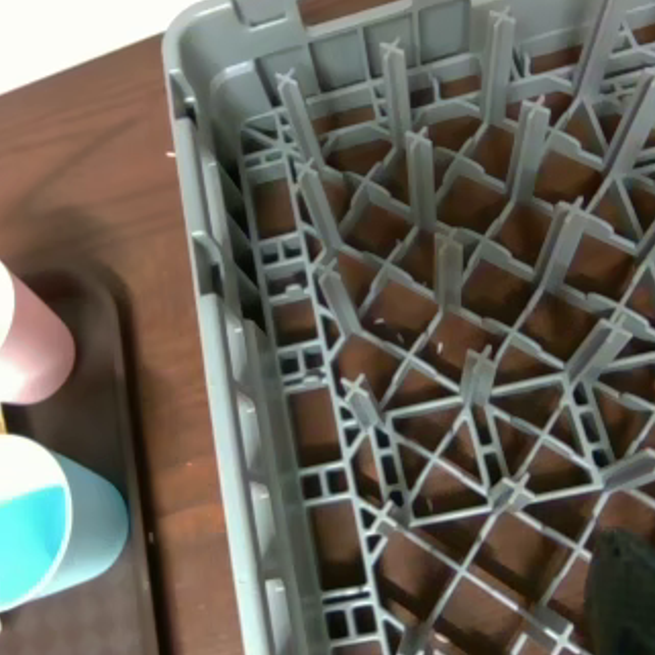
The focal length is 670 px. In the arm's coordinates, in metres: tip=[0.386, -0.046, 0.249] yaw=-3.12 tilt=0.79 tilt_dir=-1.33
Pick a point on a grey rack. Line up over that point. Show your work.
Grey rack: pixel (490, 292)
Spot straight below the gripper: (409, 577)
Gap right in the picture ≈ 0.050 m
Gap up in the picture ≈ 0.145 m
Picture right, in the arm's axes = (cos(yaw), sin(yaw)) = (cos(-3.12), sin(-3.12)) = (-1.000, -0.022)
Picture up, in the arm's axes = (-sin(yaw), cos(yaw)) = (0.022, -1.000)
Move = gap right × picture right + gap up × picture up = 0.050 × (-1.000, -0.022) + 0.145 × (0.022, -1.000) = (-0.047, -0.146) m
Target = tip + move = (0.386, -0.046) + (-0.047, -0.146) = (0.339, -0.192) m
Length of the move = √((-0.047)² + (-0.146)²) = 0.153 m
Lined up already (within 0.02 m)? 0.153 ≥ 0.02, so no
